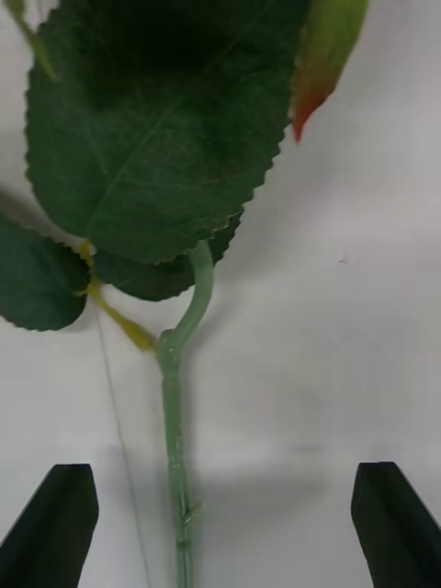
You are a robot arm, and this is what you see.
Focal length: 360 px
I need to know which of point (372, 409) and point (361, 140) is farther from the camera.

point (372, 409)

I need to know which of point (188, 491) and point (397, 237) is farther from the camera.

point (188, 491)

I need to know which of point (26, 310) and point (283, 452) is farther from the camera.

point (283, 452)

